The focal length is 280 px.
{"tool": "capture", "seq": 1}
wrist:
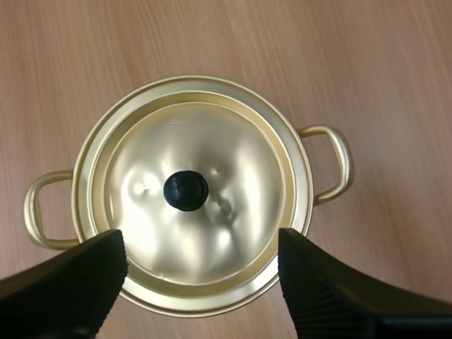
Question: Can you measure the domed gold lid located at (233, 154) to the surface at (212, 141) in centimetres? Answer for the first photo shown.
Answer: 1.9cm

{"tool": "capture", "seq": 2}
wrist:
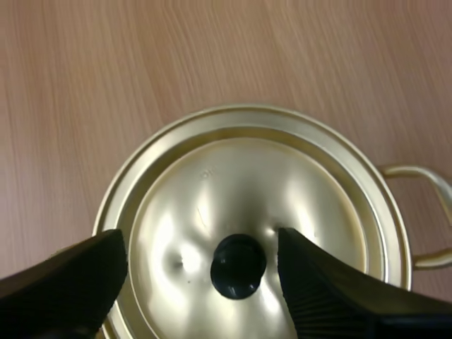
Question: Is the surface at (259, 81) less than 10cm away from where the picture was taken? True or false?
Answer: false

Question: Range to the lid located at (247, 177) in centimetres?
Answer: 16.2cm

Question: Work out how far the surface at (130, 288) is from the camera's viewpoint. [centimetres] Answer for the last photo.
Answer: 16.3cm

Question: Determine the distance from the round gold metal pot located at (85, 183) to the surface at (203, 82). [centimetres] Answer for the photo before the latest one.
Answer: 11.4cm

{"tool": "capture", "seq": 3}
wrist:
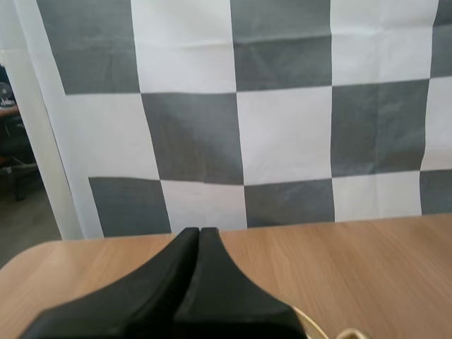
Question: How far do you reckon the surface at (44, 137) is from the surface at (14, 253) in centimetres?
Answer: 161.1cm

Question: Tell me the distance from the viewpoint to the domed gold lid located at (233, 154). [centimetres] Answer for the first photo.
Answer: 20.4cm

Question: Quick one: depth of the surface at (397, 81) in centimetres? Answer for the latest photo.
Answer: 44.5cm

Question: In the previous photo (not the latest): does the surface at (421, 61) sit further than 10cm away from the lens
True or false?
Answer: true

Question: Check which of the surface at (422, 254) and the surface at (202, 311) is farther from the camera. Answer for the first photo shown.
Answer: the surface at (422, 254)

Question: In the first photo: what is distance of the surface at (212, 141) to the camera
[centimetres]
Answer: 20.6cm

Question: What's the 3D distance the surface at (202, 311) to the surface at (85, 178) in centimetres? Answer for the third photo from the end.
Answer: 12.6cm

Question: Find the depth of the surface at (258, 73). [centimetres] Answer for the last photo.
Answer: 44.7cm

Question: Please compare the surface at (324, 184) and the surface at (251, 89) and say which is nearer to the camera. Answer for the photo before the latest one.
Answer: the surface at (324, 184)

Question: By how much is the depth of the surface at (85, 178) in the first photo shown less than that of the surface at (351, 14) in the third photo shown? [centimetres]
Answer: 22.6cm

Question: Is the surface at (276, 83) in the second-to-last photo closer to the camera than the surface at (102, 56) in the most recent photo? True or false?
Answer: true

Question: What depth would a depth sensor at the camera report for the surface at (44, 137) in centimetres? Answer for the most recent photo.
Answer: 49.7cm

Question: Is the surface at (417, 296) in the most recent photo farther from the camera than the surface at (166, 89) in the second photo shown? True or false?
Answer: true

